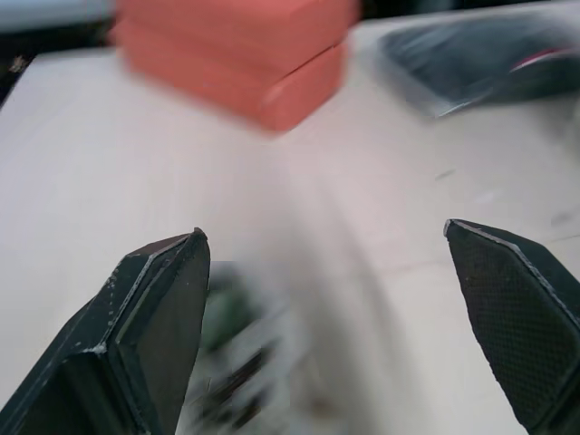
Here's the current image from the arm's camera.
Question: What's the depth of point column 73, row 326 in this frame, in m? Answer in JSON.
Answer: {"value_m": 0.059}

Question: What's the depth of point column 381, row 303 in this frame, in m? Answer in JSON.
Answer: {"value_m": 0.187}

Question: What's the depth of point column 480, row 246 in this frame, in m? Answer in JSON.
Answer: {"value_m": 0.082}

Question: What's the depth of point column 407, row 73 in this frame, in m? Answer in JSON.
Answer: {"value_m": 0.349}

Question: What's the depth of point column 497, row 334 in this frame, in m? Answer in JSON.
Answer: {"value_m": 0.075}

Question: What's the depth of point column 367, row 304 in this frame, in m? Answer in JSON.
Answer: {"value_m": 0.187}

